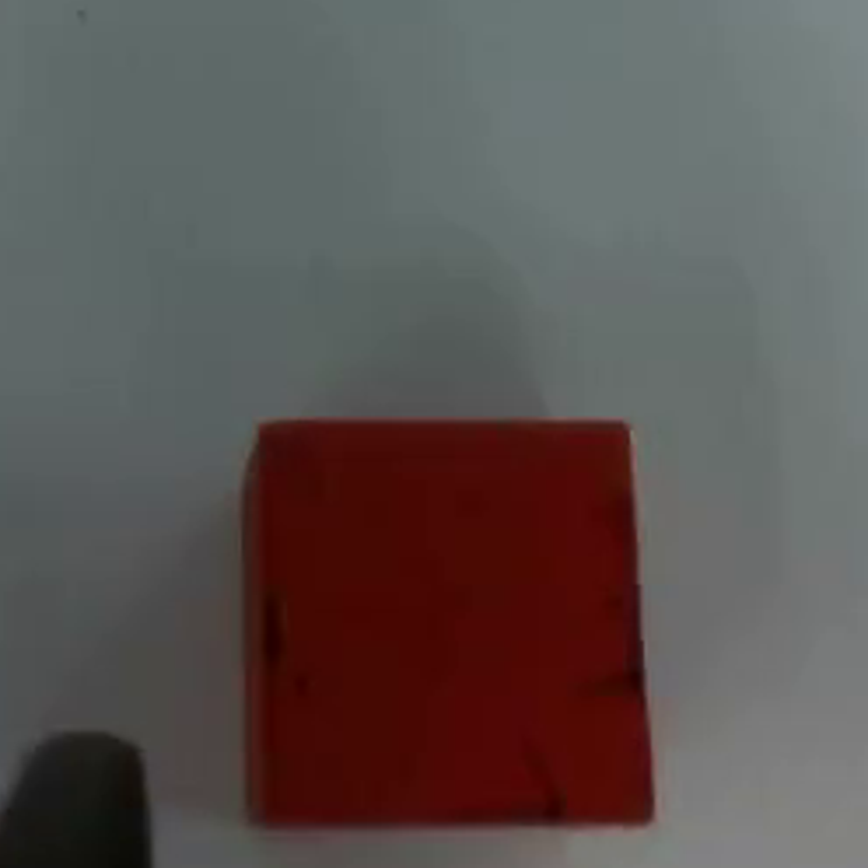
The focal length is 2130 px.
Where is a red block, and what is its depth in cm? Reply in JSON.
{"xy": [442, 621], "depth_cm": 26.4}
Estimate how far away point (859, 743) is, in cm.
30.9
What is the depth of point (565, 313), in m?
0.33
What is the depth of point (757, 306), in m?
0.33
